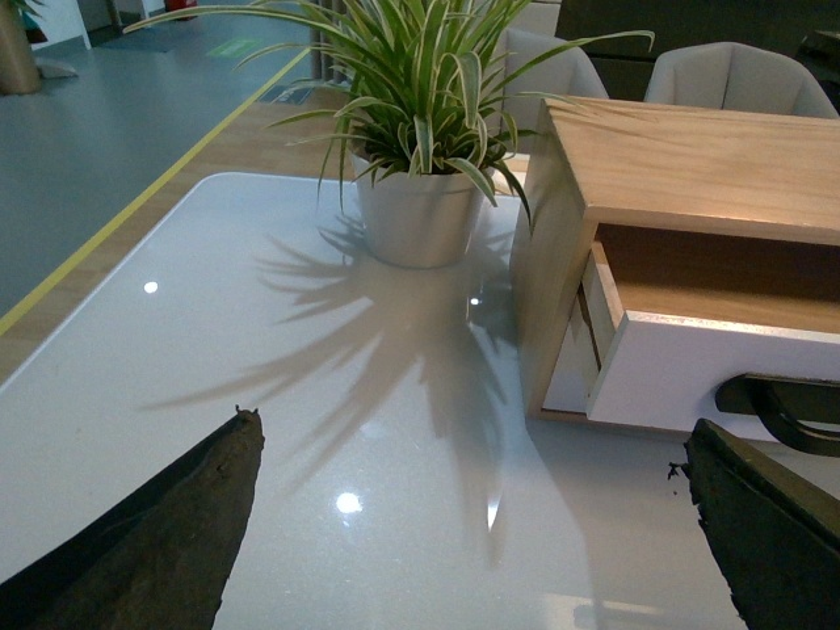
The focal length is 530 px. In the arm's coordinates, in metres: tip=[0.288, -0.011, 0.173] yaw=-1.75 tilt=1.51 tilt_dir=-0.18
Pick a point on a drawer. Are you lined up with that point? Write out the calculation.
Drawer: at (727, 301)
Spot straight below the gripper: below the picture
Error right in the picture ≈ 0.236 m
Error up in the picture ≈ 0.266 m
Picture right, in the arm's axes = (cos(yaw), sin(yaw)) = (cos(-1.75), sin(-1.75)) = (-0.178, -0.984)
Picture up, in the arm's axes = (-sin(yaw), cos(yaw)) = (0.984, -0.178)
Move = error right × picture right + error up × picture up = 0.236 × (-0.178, -0.984) + 0.266 × (0.984, -0.178) = (0.220, -0.280) m
Goal = tip + move = (0.288, -0.011) + (0.220, -0.280) = (0.508, -0.291) m
Length of the move = √(0.220² + (-0.280)²) = 0.356 m
Lined up (within 0.02 m)? 0.356 ≥ 0.02, so no
